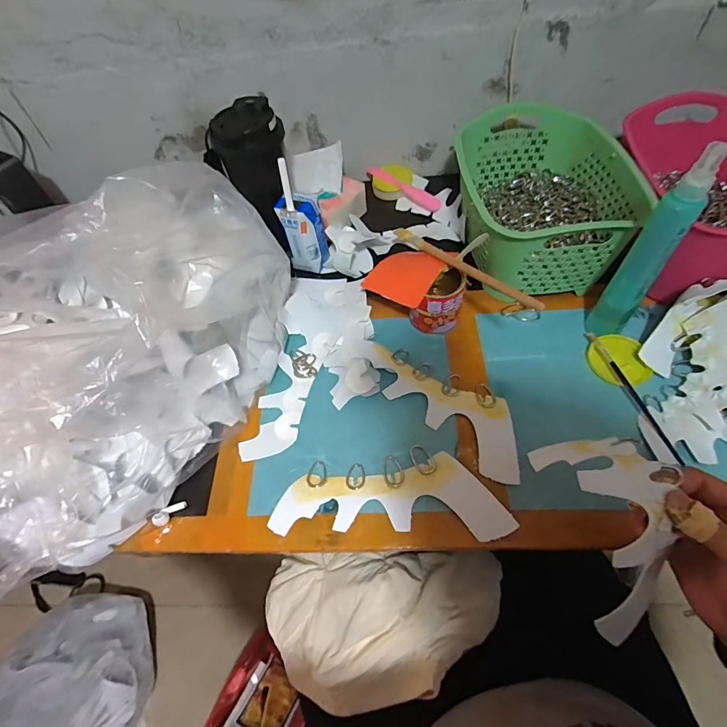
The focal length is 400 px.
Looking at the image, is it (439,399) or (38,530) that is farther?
(439,399)

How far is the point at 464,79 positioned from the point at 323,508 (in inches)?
24.34

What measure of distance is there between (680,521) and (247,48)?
2.360ft

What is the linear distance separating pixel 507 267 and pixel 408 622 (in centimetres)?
41.9

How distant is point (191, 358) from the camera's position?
1.439 ft

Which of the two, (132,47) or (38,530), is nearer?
(38,530)

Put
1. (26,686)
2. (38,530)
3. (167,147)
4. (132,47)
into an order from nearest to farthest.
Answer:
1. (38,530)
2. (132,47)
3. (167,147)
4. (26,686)

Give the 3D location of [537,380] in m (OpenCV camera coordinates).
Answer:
(0.202, 0.020, 0.465)

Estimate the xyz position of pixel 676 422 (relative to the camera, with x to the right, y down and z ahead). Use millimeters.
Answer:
(321, 61, 411)

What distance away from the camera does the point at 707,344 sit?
1.428ft

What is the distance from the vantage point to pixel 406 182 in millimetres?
675

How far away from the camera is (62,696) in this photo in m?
0.837

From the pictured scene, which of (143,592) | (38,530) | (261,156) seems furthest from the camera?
(143,592)

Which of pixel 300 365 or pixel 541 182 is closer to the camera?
pixel 300 365

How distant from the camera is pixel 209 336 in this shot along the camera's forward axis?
43.8cm

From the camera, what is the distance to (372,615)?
43.7 cm

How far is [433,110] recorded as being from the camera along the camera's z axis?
2.040 ft

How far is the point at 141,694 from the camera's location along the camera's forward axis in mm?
900

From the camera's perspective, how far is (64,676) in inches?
33.60

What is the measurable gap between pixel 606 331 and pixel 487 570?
339 millimetres

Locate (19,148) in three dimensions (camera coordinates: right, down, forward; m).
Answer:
(-0.568, -0.354, 0.662)

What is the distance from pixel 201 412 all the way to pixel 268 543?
0.165 metres

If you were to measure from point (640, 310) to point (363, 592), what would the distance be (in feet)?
1.574
